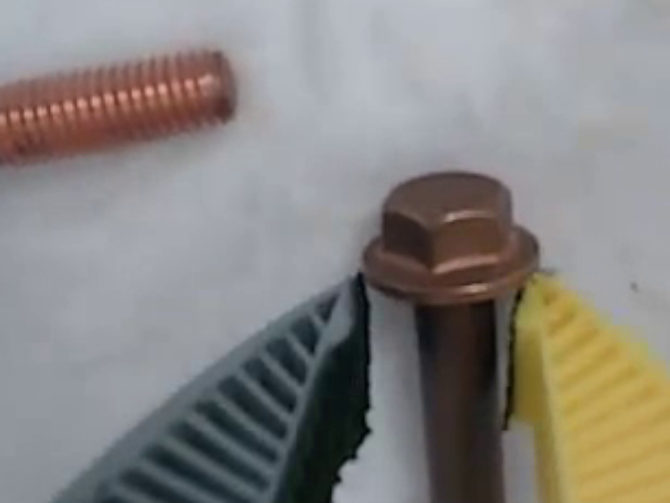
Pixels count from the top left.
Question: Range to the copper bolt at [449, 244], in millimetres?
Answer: Estimated at 112 mm.

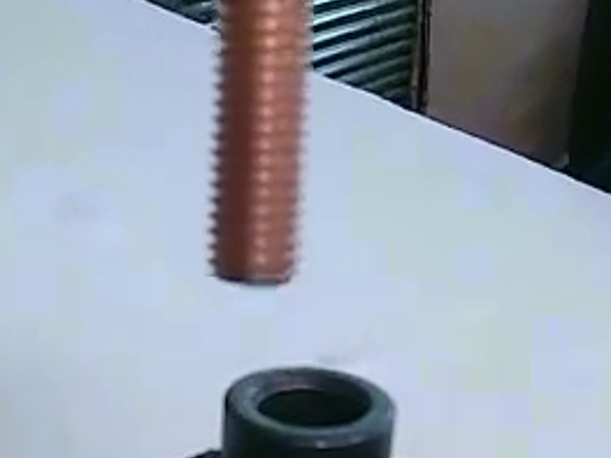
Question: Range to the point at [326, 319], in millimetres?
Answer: Estimated at 376 mm.

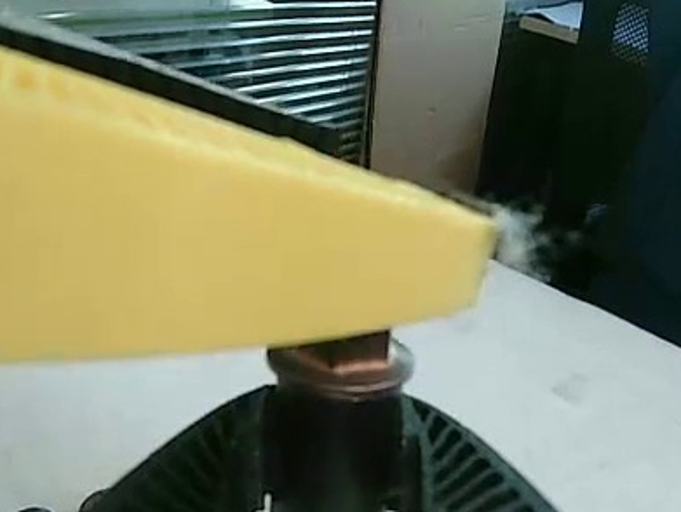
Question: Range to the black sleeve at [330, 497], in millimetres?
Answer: Estimated at 119 mm.

